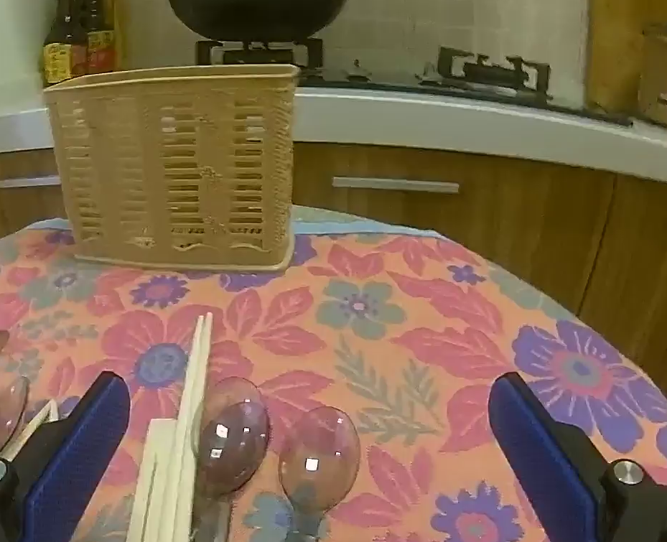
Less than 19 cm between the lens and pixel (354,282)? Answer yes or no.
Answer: no
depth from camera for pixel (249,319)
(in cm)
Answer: 27.8 cm
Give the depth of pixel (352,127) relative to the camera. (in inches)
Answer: 17.6 in
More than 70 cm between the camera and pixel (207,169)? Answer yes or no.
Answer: no
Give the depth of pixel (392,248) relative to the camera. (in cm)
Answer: 37.1 cm
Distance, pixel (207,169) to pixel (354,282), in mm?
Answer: 132 mm
